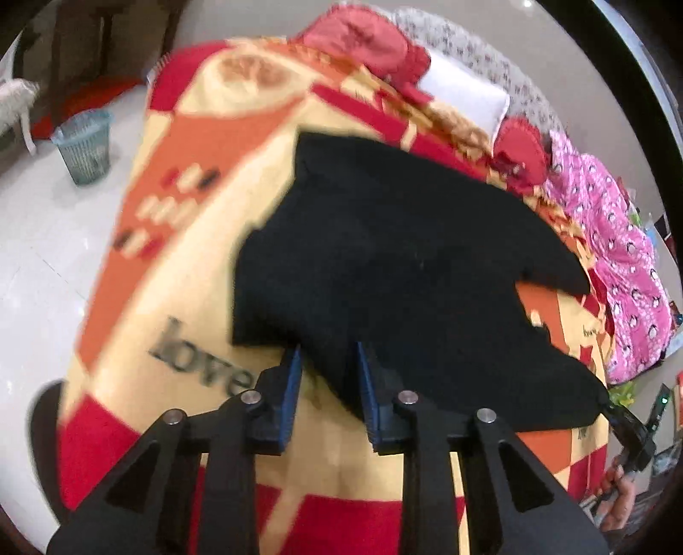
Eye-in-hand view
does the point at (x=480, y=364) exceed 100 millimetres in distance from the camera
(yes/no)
yes
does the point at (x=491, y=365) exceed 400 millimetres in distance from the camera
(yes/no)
no
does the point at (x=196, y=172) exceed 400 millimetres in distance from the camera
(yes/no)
no
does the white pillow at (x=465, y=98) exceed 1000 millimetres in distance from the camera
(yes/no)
no
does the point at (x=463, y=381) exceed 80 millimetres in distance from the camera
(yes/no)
yes
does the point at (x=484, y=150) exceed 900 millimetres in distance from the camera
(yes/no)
no
